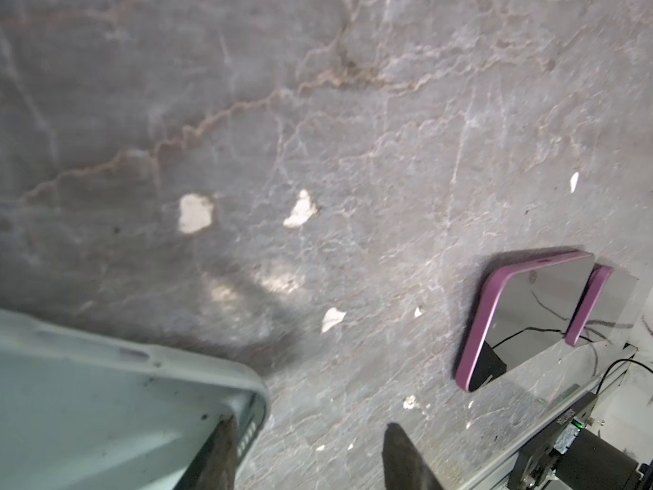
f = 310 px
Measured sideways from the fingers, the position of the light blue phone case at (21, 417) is 6 cm left.
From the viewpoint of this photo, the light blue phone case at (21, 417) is 7 cm away.
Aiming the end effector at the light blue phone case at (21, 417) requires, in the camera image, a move up.
